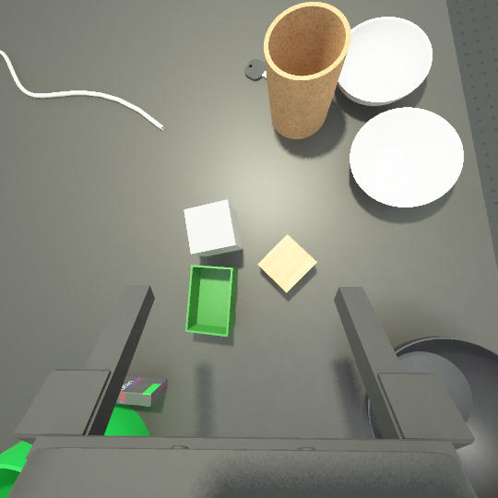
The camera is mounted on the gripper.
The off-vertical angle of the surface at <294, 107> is 2°.
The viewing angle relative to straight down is 9°.
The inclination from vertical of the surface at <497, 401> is 38°.
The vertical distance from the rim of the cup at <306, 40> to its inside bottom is 8 cm.
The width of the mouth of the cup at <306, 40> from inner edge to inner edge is 6 cm.
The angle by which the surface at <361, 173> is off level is 47°.
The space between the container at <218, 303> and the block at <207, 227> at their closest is 1 cm.
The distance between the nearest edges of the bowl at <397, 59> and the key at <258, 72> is 6 cm.
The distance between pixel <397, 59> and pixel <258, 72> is 15 cm.
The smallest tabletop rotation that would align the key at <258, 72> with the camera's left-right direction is 37°.
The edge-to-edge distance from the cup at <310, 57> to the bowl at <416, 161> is 4 cm.
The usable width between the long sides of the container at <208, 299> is 4 cm.
